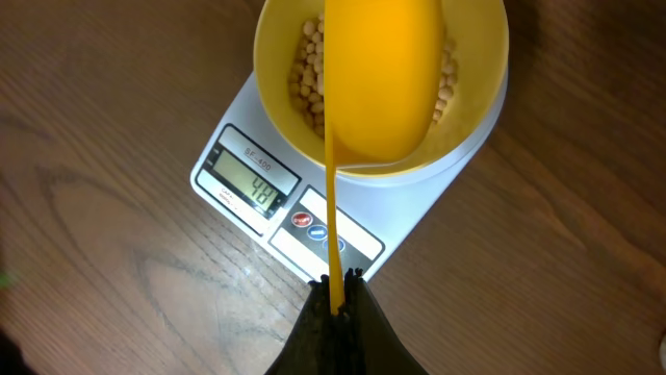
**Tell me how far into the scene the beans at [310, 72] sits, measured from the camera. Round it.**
Around 19 centimetres.

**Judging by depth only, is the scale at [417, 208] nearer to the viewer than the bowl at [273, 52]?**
no

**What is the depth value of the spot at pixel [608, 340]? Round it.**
That's 23 centimetres.

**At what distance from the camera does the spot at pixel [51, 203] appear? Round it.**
30 centimetres from the camera.

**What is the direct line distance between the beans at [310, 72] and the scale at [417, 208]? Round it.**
approx 11 centimetres

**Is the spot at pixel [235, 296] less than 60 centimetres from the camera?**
yes

